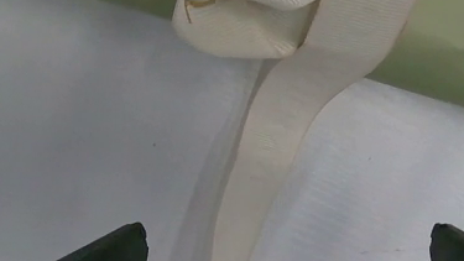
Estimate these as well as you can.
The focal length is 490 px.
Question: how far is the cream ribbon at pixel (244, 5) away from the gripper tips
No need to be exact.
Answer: Close to 3 in.

